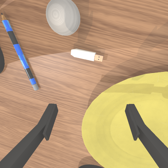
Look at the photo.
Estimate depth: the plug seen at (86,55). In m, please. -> The camera is 0.15 m from the plug seen at (86,55).
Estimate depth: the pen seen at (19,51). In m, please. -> The camera is 0.18 m from the pen seen at (19,51).
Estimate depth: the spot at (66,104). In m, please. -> The camera is 0.21 m from the spot at (66,104).
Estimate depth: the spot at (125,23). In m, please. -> The camera is 0.13 m from the spot at (125,23).
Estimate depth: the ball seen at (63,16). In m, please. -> The camera is 0.11 m from the ball seen at (63,16).
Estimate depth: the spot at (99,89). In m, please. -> The camera is 0.18 m from the spot at (99,89).
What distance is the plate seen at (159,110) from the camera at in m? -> The depth is 0.16 m.
